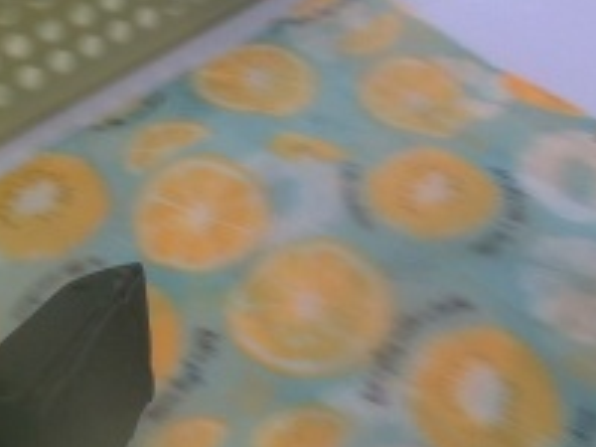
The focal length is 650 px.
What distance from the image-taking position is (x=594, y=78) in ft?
0.964

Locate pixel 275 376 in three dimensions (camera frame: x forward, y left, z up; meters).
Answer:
(0.197, 0.007, -0.047)

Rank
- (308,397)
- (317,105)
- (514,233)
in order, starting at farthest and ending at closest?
1. (317,105)
2. (514,233)
3. (308,397)

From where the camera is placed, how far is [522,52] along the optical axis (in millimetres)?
310

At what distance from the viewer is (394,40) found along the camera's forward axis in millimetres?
301

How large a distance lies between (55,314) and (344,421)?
4.82 inches

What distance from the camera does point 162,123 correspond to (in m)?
0.268

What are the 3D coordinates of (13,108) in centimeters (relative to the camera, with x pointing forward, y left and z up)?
(27.7, 11.7, 4.7)

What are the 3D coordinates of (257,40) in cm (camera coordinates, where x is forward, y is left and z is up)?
(29.7, 1.7, 8.2)

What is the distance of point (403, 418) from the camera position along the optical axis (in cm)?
18.6

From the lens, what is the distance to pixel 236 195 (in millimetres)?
247

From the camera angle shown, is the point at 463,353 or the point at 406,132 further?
the point at 406,132

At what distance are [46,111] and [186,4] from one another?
8.2 centimetres

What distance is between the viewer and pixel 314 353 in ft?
0.664

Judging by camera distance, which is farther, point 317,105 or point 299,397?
point 317,105

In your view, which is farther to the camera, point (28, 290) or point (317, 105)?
point (317, 105)

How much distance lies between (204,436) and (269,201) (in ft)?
0.305

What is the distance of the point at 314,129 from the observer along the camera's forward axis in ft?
0.874

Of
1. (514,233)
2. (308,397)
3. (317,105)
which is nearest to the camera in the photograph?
(308,397)

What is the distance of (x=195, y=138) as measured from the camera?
264mm

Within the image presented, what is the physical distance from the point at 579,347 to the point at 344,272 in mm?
80

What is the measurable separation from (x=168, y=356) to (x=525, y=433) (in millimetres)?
110

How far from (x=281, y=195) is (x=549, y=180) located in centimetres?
10.3
